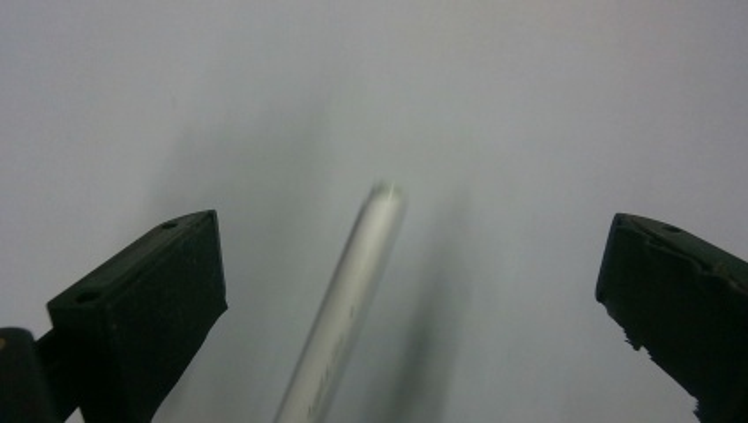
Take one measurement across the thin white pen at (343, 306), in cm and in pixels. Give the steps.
True size ≈ 1.7 cm
Edge pixels: (324, 299), (363, 315)
Size in the image = √((363 − 324)² + (315 − 299)²) = 42 px
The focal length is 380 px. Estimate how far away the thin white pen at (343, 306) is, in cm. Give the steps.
Distance = focal length × true size ÷ size in the image = 380 × 1.7 ÷ 42 = 15.4 cm
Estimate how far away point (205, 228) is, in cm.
8.4
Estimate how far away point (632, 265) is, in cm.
7.6
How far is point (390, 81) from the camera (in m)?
0.18
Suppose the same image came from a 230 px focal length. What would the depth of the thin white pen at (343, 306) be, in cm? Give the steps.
Distance = focal length × true size ÷ size in the image = 230 × 1.7 ÷ 42 = 9.3 cm
